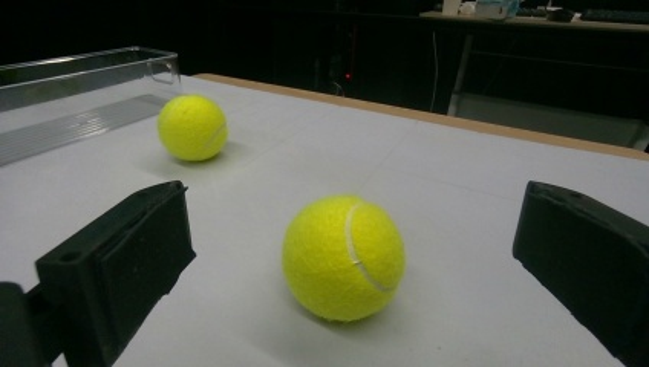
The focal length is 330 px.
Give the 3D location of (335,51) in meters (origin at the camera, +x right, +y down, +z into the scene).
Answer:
(0.072, -0.786, 1.977)

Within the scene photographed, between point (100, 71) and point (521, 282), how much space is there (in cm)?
45.4

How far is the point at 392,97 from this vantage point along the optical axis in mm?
1821

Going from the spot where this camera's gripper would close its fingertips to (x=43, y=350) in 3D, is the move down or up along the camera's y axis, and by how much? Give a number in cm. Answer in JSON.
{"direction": "down", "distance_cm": 2.0}

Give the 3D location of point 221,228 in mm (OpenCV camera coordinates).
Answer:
(-77, 34, 251)

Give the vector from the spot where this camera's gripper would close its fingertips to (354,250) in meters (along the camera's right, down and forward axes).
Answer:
(0.005, 0.024, 0.040)

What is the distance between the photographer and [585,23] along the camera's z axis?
3.283ft

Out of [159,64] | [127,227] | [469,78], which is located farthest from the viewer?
[469,78]

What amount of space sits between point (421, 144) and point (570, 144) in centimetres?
21.8

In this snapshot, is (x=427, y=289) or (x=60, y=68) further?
(x=60, y=68)

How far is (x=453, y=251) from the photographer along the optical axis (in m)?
0.236

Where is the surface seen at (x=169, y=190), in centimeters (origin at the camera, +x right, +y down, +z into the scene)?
(-3.7, 0.2, 8.0)

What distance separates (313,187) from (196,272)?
0.128 meters

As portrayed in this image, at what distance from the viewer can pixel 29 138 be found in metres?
0.336

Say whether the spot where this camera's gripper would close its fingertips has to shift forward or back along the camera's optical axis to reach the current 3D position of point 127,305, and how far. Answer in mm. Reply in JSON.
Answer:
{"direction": "back", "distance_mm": 48}

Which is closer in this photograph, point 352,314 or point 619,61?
point 352,314

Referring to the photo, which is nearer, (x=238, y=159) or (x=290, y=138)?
(x=238, y=159)

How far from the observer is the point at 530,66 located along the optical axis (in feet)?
4.699

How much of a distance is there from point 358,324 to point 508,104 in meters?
1.597

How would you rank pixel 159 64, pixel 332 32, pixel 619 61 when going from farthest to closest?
pixel 332 32 → pixel 619 61 → pixel 159 64

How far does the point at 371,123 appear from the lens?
44.3cm

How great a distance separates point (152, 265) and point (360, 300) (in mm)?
106

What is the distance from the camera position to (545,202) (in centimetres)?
7.9

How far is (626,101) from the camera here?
4.268ft

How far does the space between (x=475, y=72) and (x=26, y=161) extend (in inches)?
64.82

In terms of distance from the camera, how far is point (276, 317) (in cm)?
18.6

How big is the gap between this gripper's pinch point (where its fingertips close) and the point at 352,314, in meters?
0.075
